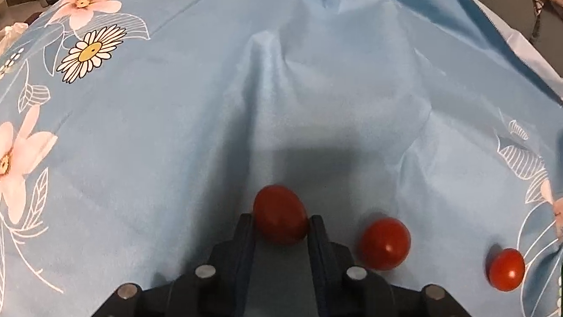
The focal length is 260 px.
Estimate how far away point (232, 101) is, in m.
0.12
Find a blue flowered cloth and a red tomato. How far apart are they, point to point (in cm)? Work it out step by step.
Blue flowered cloth: at (241, 71), depth: about 13.4 cm
Red tomato: at (280, 214), depth: about 11.4 cm
Offset in the image plane: about 7.4 cm
Depth offset = 13.4 - 11.4 = 2.0 cm
Total distance = sqrt(offset in the image plane^2 + depth offset^2) = sqrt(7.4^2 + 2.0^2) = 7.7 cm
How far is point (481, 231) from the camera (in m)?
0.15
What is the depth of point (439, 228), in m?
0.14
